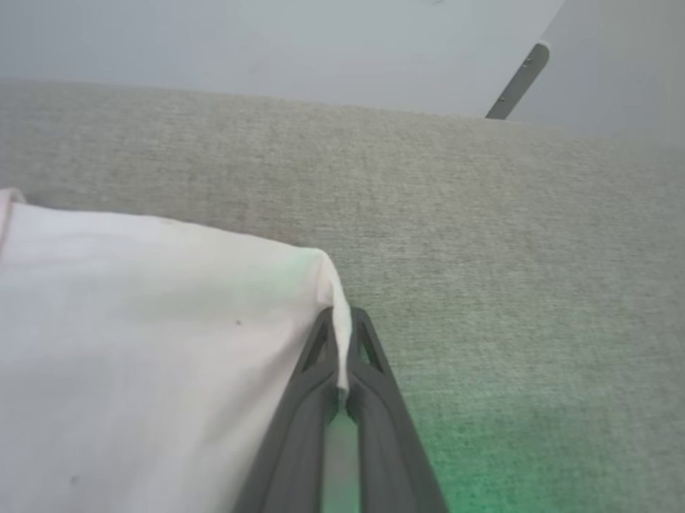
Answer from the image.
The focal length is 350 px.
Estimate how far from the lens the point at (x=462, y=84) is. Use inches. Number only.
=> 13.3
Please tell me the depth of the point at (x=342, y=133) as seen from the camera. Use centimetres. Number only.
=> 14.6
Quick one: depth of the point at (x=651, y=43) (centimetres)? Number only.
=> 33.5
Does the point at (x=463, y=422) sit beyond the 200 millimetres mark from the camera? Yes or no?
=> No.
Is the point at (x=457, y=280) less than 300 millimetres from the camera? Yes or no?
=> Yes.
